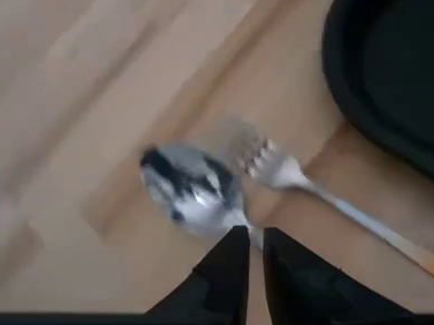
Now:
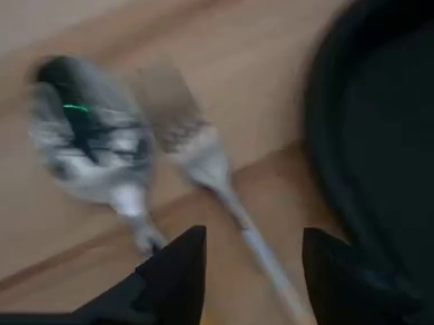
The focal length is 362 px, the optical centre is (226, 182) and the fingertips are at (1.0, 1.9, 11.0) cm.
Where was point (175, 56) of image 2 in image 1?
[229, 105]
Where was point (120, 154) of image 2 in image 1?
[212, 192]
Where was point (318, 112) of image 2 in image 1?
[346, 89]
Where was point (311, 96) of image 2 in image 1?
[333, 84]
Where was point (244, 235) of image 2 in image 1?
[339, 209]
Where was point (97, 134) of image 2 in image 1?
[189, 184]
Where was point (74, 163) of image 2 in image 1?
[185, 209]
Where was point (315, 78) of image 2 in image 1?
[329, 69]
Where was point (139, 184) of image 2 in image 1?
[236, 208]
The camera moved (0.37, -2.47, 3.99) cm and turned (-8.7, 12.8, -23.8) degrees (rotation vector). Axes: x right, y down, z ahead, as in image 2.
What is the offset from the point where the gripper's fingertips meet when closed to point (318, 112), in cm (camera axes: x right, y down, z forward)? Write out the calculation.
Same point in image 1: (346, 89)
Lens distortion: small
Without the rotation = (346, 89) rotated by (8.7, -12.8, 23.8) degrees = (304, 77)
Parallax in y = 77 - 112 = -35 px
Pixels from centre = 77 - 182 = -105 px
Depth = (focal length * move down - pixels from centre * move ahead) / parallax = (362 * (-2.47) - (-105) * 3.99) / (-35) = (-894.14 - (-418.95)) / (-35) = -475.19 / (-35) = 13.6 cm
Right of the camera = (x - centre x) * depth / focal length = (318 - 226) * 13.6 / 362 = 3.5 cm
Down from the camera = (y - centre y) * depth / focal length = (112 - 182) * 13.6 / 362 = -2.6 cm
From the fingertips = (right, down, depth) - fingertips = (3.5, -2.6, 13.6) - (1.0, 1.9, 11.0) = (2.5, -4.5, 2.6) cm
Between the fingers? no
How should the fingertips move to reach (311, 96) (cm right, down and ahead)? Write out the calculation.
Same point in image 1: (333, 84)
Lens distortion: small
Without the rotation = (333, 84) rotated by (8.7, -12.8, 23.8) degrees = (295, 66)
Parallax in y = 66 - 96 = -30 px
Pixels from centre = 66 - 182 = -116 px
Depth = (focal length * move down - pixels from centre * move ahead) / parallax = (362 * (-2.47) - (-116) * 3.99) / (-30) = (-894.14 - (-462.84)) / (-30) = -431.3 / (-30) = 14.4 cm
Right of the camera = (x - centre x) * depth / focal length = (311 - 226) * 14.4 / 362 = 3.4 cm
Down from the camera = (y - centre y) * depth / focal length = (96 - 182) * 14.4 / 362 = -3.4 cm
From the fingertips = (right, down, depth) - fingertips = (3.4, -3.4, 14.4) - (1.0, 1.9, 11.0) = (2.4, -5.3, 3.4) cm
Between the fingers? no
